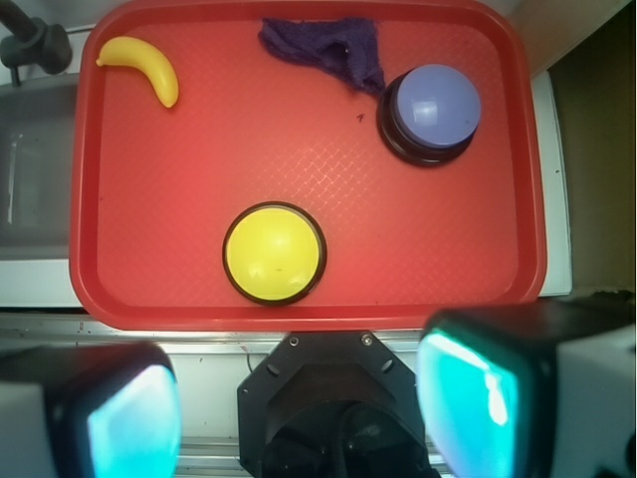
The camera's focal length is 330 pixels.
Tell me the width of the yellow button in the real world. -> Around 0.080 meters, I'd say.
